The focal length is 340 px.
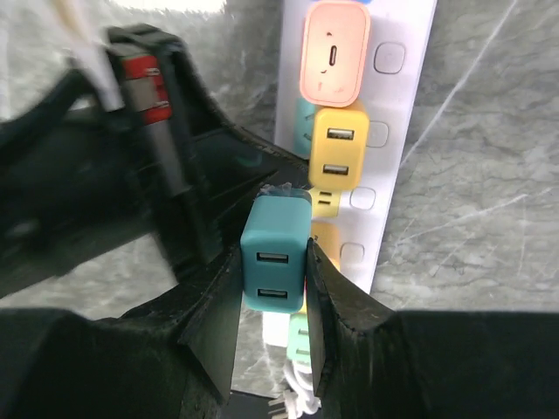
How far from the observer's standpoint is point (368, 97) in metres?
0.195

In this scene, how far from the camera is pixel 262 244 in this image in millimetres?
132

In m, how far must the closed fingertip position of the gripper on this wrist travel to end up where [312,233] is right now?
0.081

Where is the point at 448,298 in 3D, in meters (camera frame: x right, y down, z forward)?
(0.133, 0.074, 0.279)

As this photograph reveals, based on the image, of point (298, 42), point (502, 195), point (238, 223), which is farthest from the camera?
point (502, 195)

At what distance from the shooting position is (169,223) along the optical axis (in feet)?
0.441

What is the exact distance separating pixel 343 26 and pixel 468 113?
0.120 metres

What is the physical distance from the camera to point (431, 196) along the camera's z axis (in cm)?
24.5

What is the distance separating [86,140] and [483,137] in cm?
22.5

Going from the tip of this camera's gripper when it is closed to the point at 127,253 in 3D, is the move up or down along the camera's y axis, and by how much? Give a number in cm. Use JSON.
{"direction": "down", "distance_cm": 2.3}

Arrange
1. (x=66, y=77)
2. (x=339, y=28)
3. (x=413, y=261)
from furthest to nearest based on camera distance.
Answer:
(x=413, y=261) → (x=339, y=28) → (x=66, y=77)

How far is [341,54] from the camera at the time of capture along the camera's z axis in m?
0.147

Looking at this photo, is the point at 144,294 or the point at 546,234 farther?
the point at 144,294

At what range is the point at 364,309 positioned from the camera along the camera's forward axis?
0.257 ft

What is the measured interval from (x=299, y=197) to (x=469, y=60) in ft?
0.465

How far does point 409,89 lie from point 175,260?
151mm

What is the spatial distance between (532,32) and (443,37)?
4.8 cm

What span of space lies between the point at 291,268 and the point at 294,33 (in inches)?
6.42

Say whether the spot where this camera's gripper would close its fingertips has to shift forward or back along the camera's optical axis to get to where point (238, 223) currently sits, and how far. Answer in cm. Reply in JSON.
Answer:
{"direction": "forward", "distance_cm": 3.0}

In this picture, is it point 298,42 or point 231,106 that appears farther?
point 231,106

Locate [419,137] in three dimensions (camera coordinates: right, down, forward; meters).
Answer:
(0.089, -0.047, 0.228)

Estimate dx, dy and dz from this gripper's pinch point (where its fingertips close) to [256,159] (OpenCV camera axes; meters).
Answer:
(-0.010, -0.043, 0.021)

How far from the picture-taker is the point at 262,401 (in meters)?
0.340

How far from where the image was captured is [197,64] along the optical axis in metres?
0.229

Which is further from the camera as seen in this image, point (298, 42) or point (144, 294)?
point (144, 294)

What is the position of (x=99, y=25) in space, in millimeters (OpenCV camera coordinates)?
(-126, -122, 228)

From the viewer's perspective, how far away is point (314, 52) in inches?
5.88
